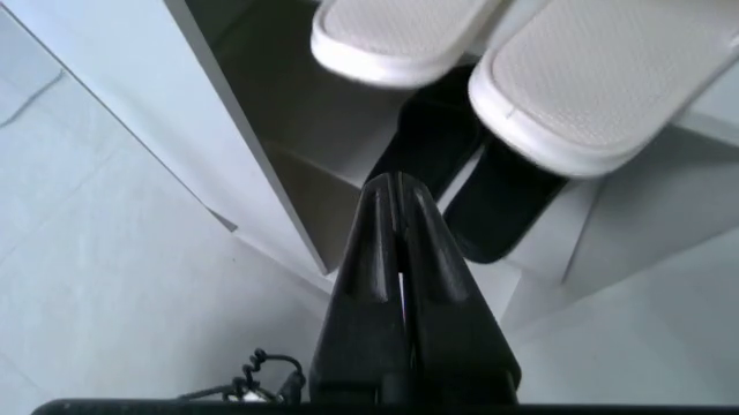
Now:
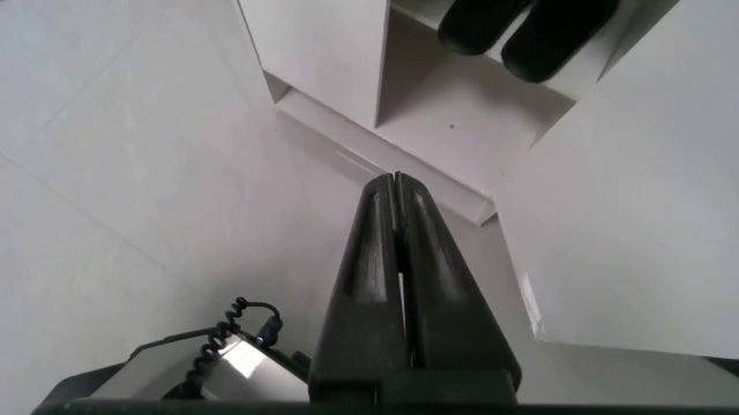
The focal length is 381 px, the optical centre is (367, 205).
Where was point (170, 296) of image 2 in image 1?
out of view
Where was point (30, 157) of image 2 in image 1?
out of view
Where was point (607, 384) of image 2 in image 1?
out of view
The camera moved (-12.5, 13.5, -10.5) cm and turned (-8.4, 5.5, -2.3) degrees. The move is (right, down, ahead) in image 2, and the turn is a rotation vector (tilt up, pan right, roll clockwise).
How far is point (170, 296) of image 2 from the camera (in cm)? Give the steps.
In image 1: out of view, so can't triangulate
Estimated depth ≈ 75.5 cm
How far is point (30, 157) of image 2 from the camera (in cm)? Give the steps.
In image 1: out of view, so can't triangulate
Estimated depth ≈ 84.7 cm
